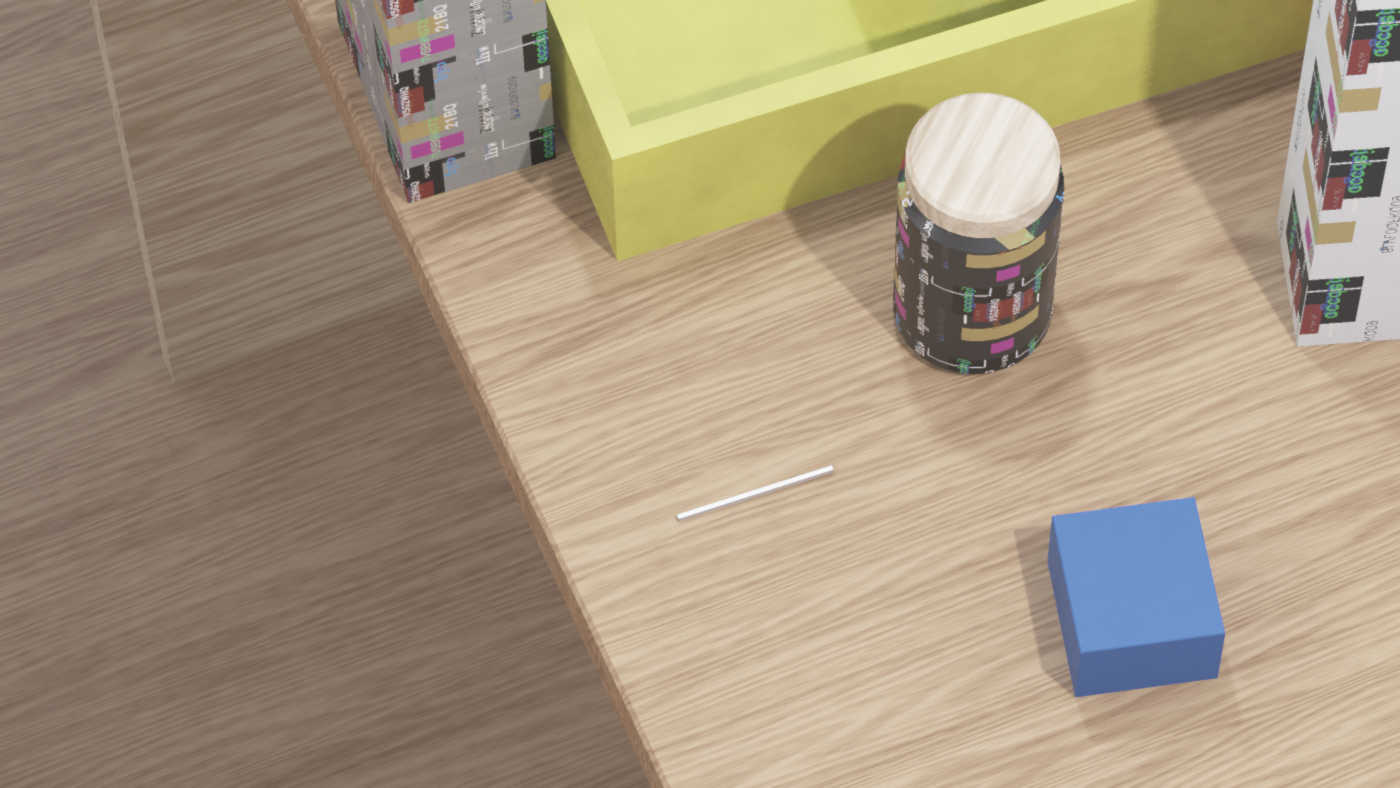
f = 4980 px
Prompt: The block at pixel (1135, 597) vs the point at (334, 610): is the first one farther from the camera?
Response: no

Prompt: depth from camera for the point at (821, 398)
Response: 1.97 metres

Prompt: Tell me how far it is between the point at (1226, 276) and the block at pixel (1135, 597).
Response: 0.18 metres

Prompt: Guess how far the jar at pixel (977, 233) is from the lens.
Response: 1.88 metres

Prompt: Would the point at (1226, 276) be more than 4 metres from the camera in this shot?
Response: no

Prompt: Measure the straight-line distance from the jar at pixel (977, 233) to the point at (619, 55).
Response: 0.23 metres

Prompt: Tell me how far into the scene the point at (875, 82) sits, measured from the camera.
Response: 1.96 metres

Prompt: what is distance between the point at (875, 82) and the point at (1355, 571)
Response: 0.27 metres

